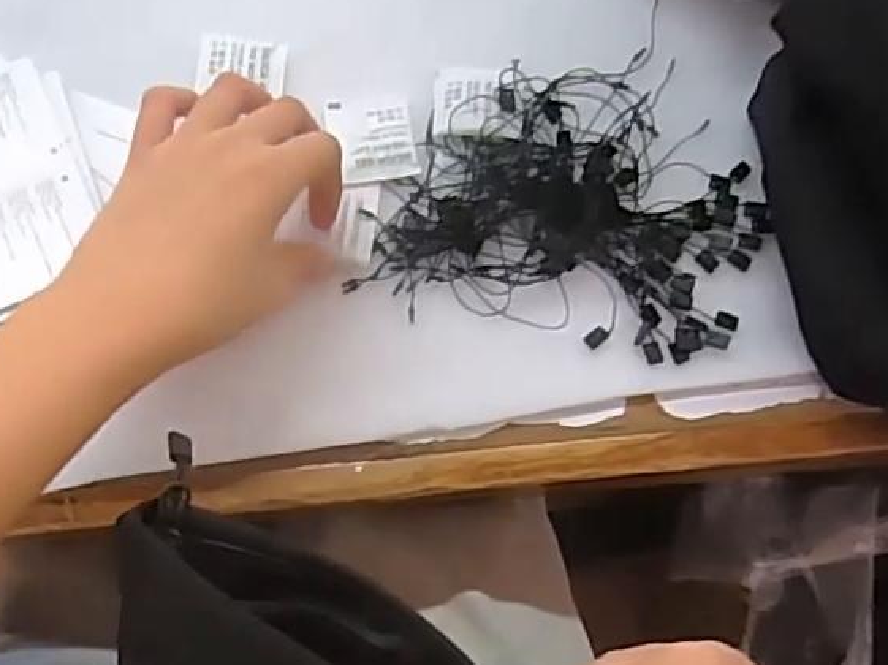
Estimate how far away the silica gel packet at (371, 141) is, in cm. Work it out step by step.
Endpoints: (365, 98), (379, 183)
Real span: about 3.9 cm
Apparent span = sqrt((379 - 365)^2 + (183 - 98)^2) = 86 px
Focal length: about 890 px
Depth = focal length * real span / apparent span = 890 * 3.9 / 86 = 40.4 cm
